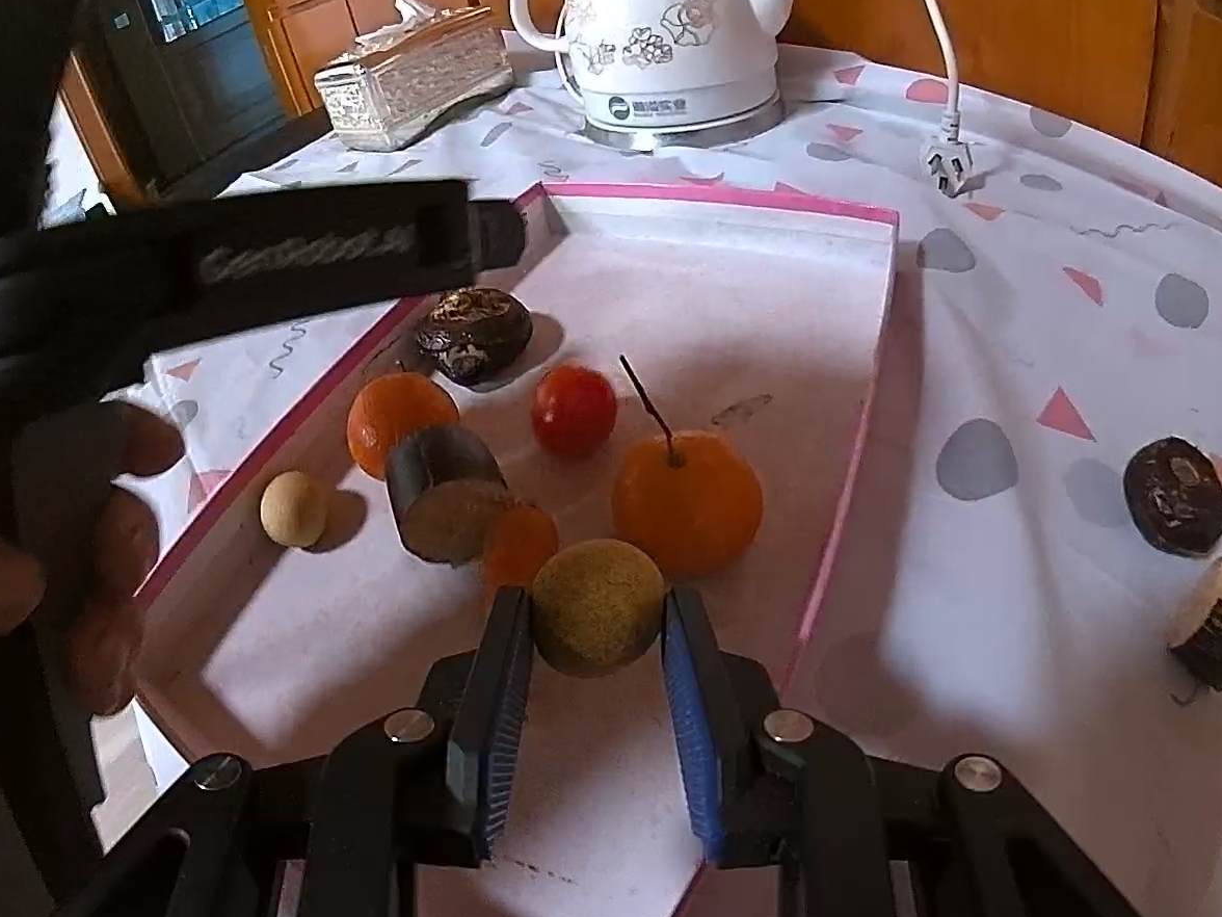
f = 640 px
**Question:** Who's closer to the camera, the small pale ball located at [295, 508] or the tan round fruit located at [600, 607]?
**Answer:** the tan round fruit

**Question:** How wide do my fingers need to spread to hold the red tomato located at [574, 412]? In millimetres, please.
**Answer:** roughly 28 mm

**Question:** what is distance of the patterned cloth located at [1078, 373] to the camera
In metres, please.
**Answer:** roughly 0.207 m

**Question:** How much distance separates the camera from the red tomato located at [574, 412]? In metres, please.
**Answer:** roughly 0.208 m

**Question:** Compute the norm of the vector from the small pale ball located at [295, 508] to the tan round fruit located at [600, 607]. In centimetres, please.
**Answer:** roughly 13.3 cm

